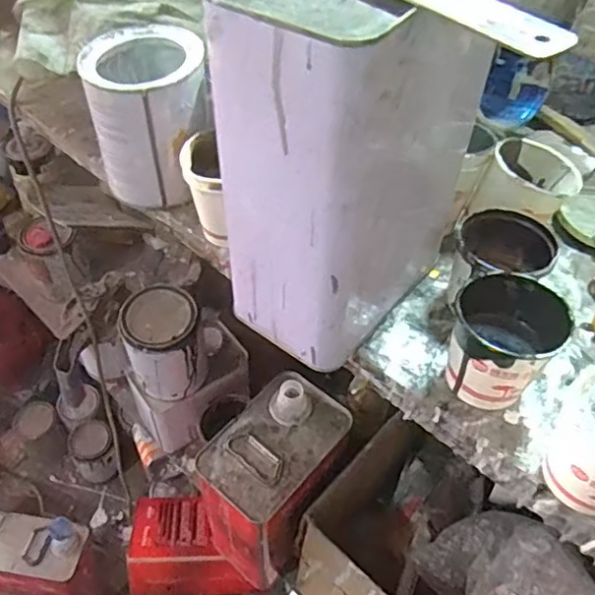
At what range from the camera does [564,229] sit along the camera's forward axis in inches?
22.19

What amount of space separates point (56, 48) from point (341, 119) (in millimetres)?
388

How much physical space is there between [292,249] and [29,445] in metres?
1.23

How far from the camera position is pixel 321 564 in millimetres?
673

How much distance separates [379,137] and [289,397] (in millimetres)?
416

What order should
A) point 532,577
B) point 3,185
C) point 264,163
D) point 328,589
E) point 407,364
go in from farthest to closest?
point 3,185, point 328,589, point 532,577, point 407,364, point 264,163

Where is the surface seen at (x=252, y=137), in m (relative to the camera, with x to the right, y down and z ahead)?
(-0.027, -0.090, 0.335)

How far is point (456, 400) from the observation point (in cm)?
44.5

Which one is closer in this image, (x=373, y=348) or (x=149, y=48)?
(x=373, y=348)

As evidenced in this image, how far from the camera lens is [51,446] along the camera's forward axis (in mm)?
1354

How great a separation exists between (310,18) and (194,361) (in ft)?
1.84

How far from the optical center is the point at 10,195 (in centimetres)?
118.5

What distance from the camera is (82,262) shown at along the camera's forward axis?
3.466 ft

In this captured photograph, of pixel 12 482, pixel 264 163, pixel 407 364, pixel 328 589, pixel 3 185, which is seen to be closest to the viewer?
pixel 264 163

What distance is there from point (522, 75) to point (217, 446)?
494mm

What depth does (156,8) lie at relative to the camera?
544 mm

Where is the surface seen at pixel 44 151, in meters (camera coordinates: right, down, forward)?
(-0.502, -0.288, 1.133)

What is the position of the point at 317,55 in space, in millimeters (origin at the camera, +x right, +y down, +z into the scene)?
(7, -108, 272)

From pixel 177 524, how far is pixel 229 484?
52.3 cm

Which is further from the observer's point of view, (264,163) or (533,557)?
(533,557)

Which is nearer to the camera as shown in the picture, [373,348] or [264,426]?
[373,348]

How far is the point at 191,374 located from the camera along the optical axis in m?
0.80

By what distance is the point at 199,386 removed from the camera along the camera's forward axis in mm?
836
